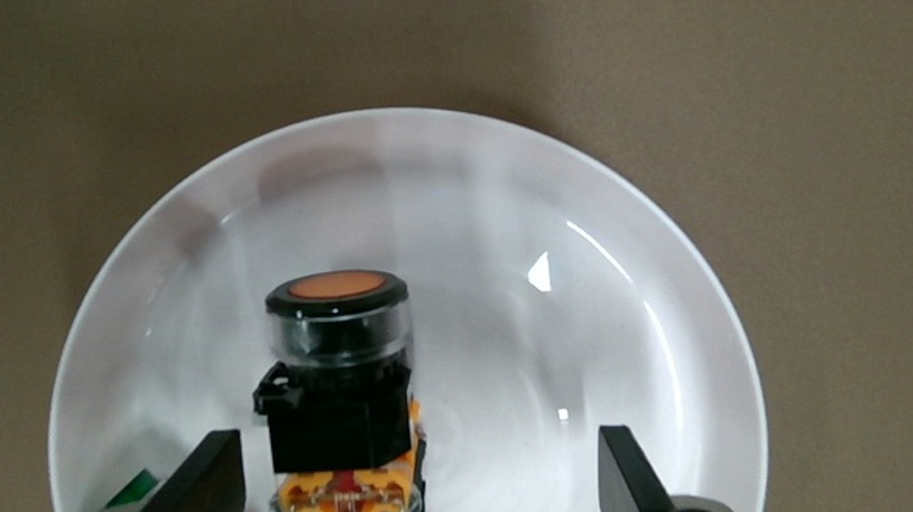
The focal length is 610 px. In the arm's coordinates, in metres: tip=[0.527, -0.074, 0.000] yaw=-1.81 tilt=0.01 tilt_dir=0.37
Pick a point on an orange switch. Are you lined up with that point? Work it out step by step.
Orange switch: pixel (337, 427)
Going straight down, the gripper lands at: (420, 438)
Gap right in the image ≈ -0.018 m
Gap up in the image ≈ 0.013 m
Image right, in the arm's axes = (cos(yaw), sin(yaw)) = (cos(-1.81), sin(-1.81)) = (-0.237, -0.972)
Image up, in the arm's axes = (-sin(yaw), cos(yaw)) = (0.972, -0.237)
Move = gap right × image right + gap up × image up = -0.018 × (-0.237, -0.972) + 0.013 × (0.972, -0.237) = (0.017, 0.014) m
New position = tip + move = (0.527, -0.074) + (0.017, 0.014) = (0.544, -0.060) m
Distance to move = √(0.017² + 0.014²) = 0.022 m
Lined up (within 0.02 m)? 0.022 ≥ 0.02, so no
